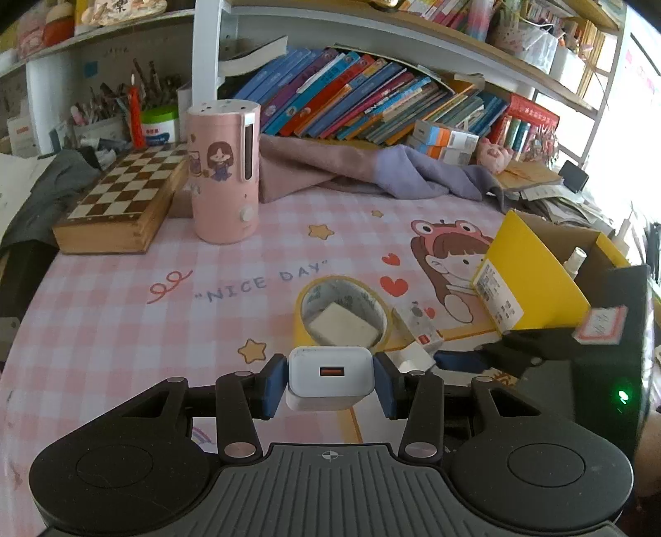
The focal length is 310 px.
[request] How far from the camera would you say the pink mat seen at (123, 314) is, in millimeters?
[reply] about 264mm
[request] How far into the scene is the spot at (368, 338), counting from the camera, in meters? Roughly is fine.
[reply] about 0.26m
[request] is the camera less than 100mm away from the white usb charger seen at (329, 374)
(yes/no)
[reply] no
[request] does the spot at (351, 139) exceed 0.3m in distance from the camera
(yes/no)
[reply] yes
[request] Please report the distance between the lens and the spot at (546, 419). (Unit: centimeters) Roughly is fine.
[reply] about 6cm
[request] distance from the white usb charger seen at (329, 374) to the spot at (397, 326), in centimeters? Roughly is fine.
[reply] about 19cm
